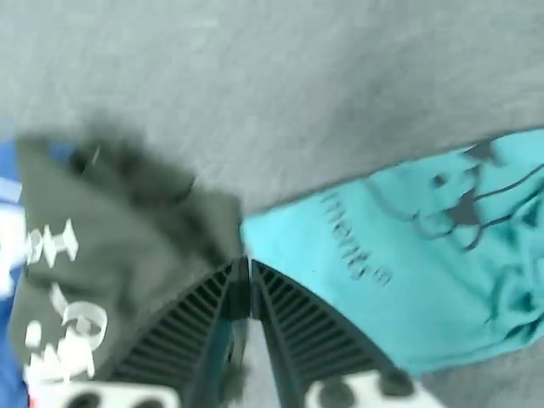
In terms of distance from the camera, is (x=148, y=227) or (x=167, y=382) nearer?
(x=167, y=382)

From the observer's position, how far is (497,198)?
0.275 m

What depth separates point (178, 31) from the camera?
31.2 centimetres

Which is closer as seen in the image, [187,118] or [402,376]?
[402,376]

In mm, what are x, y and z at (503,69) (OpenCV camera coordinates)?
(170, -99, 281)

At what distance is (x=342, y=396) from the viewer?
7.3 centimetres

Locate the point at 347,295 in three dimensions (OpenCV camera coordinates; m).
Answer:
(0.056, 0.067, 0.283)

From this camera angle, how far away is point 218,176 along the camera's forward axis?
29.9 centimetres

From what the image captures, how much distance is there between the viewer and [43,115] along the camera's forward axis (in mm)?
319

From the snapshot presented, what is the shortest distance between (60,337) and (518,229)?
313mm

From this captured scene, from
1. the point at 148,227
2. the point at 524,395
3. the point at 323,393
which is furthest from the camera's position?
the point at 524,395

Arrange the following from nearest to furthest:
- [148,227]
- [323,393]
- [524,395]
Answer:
1. [323,393]
2. [148,227]
3. [524,395]

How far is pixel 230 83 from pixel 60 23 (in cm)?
15.8

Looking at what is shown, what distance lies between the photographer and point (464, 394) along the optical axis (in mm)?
271

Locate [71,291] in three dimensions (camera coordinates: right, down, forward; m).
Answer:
(-0.122, 0.053, 0.236)

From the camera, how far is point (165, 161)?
304 millimetres

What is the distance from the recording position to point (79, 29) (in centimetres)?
32.1

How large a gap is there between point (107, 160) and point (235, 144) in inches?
3.65

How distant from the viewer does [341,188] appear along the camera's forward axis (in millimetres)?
288

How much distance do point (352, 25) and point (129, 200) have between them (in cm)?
21.1

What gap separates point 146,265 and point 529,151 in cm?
27.7

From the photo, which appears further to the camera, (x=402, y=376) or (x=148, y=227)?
(x=148, y=227)
